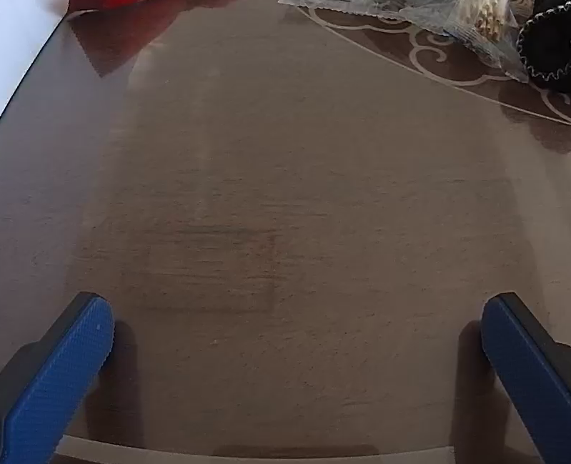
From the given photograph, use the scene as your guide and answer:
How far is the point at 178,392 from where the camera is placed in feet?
0.360

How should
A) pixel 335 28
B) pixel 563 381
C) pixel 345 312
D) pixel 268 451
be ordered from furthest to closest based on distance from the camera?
pixel 335 28 > pixel 345 312 > pixel 268 451 > pixel 563 381

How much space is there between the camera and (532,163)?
0.148m

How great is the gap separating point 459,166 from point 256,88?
86 mm

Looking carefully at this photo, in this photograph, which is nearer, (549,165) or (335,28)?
(549,165)

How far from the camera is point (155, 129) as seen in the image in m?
0.162

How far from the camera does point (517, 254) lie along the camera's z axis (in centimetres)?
12.8

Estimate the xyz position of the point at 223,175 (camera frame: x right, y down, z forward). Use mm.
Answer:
(-21, -19, 149)

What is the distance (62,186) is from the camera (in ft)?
0.486

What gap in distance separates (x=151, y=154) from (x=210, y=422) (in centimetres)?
9.7

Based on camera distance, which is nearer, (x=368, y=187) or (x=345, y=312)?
(x=345, y=312)

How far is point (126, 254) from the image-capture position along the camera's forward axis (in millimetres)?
132

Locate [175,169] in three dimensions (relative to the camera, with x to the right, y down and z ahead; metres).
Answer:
(-0.039, -0.021, 0.150)

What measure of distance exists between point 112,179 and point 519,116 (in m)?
0.164

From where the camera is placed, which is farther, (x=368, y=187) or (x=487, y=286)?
(x=368, y=187)

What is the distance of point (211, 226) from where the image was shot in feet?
0.453

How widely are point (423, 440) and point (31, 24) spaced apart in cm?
24.4

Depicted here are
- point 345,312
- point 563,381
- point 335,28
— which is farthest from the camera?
point 335,28

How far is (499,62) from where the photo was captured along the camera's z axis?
179 mm

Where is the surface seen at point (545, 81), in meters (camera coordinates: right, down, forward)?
(0.120, -0.066, 0.169)

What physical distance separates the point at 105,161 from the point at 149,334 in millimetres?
71

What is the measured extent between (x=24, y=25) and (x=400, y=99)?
0.186 m

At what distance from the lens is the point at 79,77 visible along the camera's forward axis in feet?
0.601
